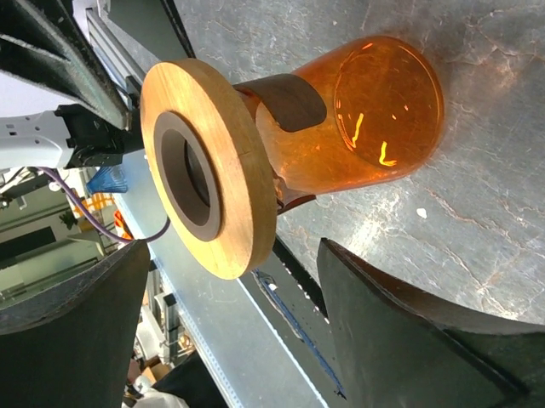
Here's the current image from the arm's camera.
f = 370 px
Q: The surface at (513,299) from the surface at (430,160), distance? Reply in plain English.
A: The Euclidean distance from the surface at (513,299) to the surface at (430,160) measures 3.6 inches.
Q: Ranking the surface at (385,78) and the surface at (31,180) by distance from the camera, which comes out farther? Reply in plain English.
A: Checking the surface at (385,78) against the surface at (31,180), the farther from the camera turns out to be the surface at (31,180).
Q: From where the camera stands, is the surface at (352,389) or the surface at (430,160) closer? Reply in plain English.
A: Measured from the camera, the closer of the surface at (352,389) and the surface at (430,160) is the surface at (352,389).
